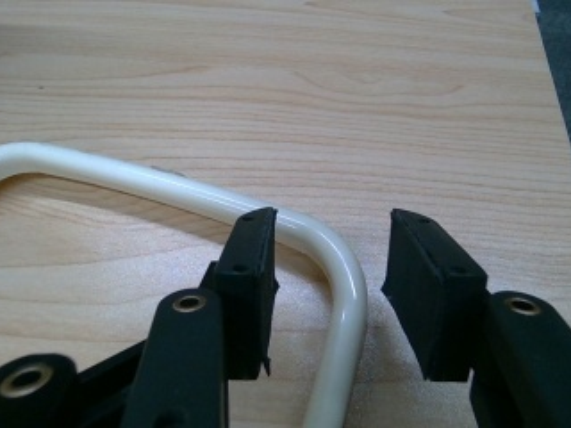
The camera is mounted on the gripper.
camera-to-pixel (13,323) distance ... 128 mm.
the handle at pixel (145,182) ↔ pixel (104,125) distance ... 53 mm.
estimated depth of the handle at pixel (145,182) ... 143 mm.
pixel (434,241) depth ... 82 mm.
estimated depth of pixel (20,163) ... 151 mm.
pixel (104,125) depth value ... 176 mm.
